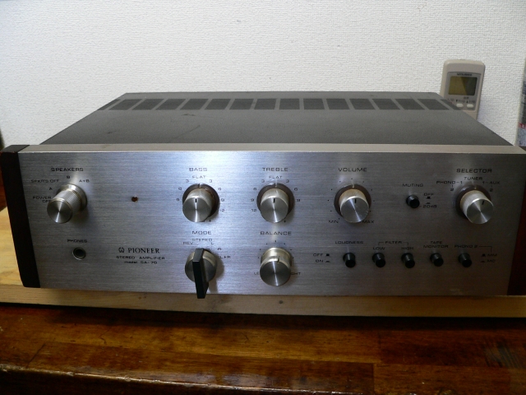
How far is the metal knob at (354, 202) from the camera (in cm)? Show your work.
Opposite edges: (352, 186), (352, 223)
Actual size ≈ 3.0 cm
Apparent size = 223 - 186 = 37 px
Focal length ≈ 550 px
Depth = focal length * actual size / apparent size = 550 * 3.0 / 37 = 44.6 cm
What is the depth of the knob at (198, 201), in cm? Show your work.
Opposite edges: (200, 184), (200, 222)
Actual size ≈ 3.0 cm
Apparent size = 222 - 184 = 38 px
Depth = focal length * actual size / apparent size = 550 * 3.0 / 38 = 43.4 cm
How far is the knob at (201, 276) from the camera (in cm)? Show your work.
Opposite edges: (201, 248), (201, 298)
Actual size ≈ 4.2 cm
Apparent size = 298 - 248 = 50 px
Depth = focal length * actual size / apparent size = 550 * 4.2 / 50 = 46.2 cm
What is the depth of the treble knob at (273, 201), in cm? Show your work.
Opposite edges: (275, 183), (275, 223)
Actual size ≈ 3.1 cm
Apparent size = 223 - 183 = 40 px
Depth = focal length * actual size / apparent size = 550 * 3.1 / 40 = 42.6 cm
